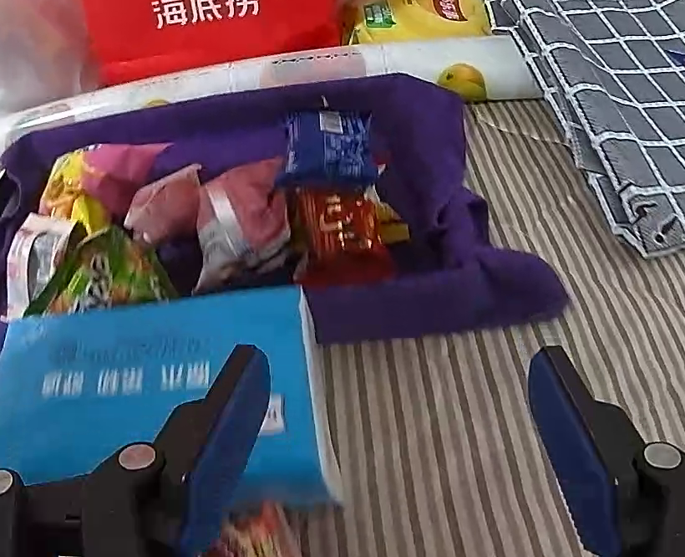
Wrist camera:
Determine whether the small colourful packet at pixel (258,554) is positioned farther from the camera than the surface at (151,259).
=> nope
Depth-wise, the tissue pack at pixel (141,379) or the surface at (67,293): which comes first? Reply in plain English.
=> The closer one is the tissue pack at pixel (141,379).
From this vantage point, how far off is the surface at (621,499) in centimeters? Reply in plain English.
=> Around 7 cm.
